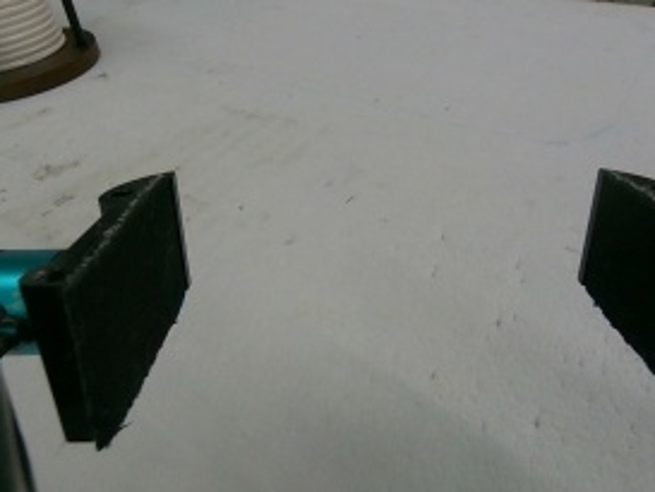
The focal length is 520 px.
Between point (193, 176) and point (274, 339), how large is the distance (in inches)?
4.17

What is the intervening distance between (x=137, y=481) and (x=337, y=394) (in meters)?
0.055

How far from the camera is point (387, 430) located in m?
0.136

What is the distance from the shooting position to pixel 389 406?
0.463 ft

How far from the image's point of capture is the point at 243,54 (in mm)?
345

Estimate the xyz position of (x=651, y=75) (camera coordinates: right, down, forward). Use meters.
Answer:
(0.170, -0.090, 0.265)

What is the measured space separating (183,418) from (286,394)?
0.095 feet

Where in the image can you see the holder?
[15,78]

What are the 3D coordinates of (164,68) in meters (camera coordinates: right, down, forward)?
(-0.106, -0.116, 0.339)

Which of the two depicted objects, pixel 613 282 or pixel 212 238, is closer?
pixel 613 282

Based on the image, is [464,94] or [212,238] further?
[464,94]

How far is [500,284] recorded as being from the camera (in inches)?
6.66

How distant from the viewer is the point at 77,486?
0.440 feet

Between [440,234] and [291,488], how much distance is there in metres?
0.102

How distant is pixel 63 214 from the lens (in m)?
0.225

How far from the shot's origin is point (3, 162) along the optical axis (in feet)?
0.871

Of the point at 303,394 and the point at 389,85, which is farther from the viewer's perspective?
the point at 389,85

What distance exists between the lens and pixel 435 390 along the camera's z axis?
0.143m
